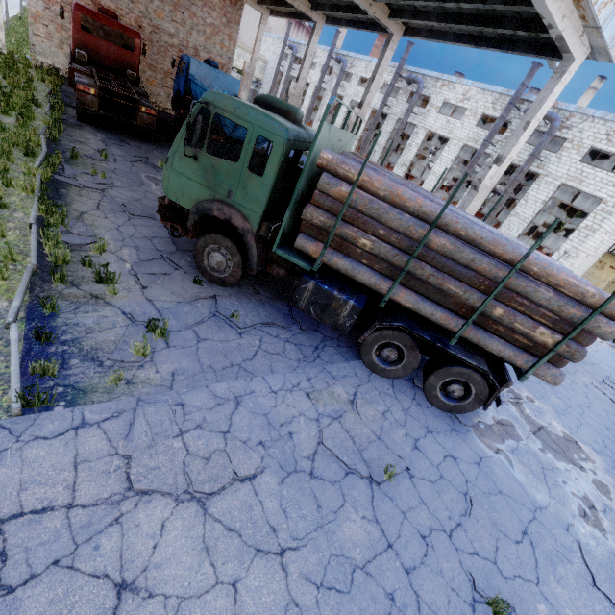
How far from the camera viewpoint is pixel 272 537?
364cm

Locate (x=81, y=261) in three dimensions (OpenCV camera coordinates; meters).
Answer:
(-4.36, -0.88, 5.92)

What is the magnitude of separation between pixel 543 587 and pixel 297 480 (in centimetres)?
396

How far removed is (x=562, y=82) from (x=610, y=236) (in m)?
22.0

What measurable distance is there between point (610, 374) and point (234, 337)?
56.7 feet

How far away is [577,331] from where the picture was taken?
5035 millimetres

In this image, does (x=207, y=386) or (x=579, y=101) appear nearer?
(x=207, y=386)

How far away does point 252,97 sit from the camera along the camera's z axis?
5931 centimetres

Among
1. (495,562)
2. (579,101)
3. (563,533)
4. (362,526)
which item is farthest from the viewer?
(579,101)

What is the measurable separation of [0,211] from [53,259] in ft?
7.05

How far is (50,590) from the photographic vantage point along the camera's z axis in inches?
105

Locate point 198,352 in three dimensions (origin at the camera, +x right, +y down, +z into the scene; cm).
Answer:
(-193, 79, 544)

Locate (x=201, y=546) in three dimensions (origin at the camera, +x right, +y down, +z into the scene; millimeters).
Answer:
(-1145, 2574, 3314)

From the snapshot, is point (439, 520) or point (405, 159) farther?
point (405, 159)

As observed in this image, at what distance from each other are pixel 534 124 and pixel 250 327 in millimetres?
9607

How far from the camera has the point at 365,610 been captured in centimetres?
344

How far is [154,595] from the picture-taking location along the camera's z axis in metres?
2.89

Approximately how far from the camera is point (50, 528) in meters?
2.97

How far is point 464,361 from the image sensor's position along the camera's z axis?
20.2ft

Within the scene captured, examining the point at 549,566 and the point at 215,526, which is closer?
the point at 215,526

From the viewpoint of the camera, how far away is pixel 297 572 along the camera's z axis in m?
3.47

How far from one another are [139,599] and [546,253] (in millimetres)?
33402

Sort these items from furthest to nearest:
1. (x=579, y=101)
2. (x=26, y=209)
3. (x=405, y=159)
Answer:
1. (x=579, y=101)
2. (x=405, y=159)
3. (x=26, y=209)
